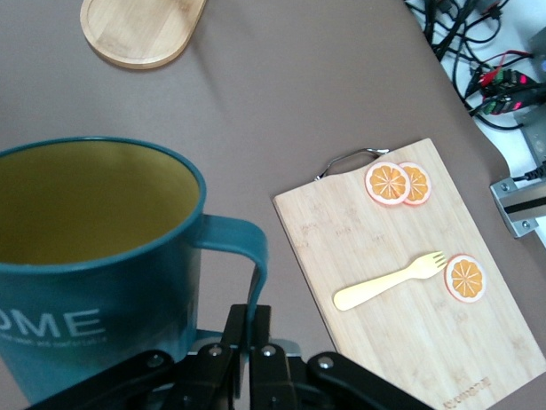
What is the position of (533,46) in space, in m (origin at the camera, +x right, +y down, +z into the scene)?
(0.427, -0.260, 0.565)

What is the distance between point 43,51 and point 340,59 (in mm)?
392

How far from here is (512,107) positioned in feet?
1.682

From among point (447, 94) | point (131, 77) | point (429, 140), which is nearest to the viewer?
point (131, 77)

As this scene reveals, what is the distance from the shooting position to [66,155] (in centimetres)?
13.6

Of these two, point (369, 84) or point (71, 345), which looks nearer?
point (71, 345)

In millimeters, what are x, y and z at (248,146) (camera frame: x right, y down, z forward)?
(-32, -75, 444)

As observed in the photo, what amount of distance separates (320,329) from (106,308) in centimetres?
34.9

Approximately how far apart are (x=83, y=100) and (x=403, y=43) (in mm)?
459

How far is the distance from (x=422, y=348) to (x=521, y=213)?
0.743 ft

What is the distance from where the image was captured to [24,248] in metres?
0.135

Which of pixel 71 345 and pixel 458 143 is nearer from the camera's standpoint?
pixel 71 345

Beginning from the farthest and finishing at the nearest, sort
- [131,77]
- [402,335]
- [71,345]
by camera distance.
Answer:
[131,77] > [402,335] > [71,345]

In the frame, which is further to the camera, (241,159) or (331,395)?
(241,159)

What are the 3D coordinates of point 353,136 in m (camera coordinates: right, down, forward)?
(0.111, -0.094, 0.472)

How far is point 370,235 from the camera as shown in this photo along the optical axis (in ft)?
1.397

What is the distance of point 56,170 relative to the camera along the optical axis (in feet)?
0.444

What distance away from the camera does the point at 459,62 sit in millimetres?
542

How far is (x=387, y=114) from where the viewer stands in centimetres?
48.9

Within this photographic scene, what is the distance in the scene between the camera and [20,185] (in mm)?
128

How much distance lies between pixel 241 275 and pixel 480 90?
461mm

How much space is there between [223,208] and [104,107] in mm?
194

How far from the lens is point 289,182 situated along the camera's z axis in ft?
1.449
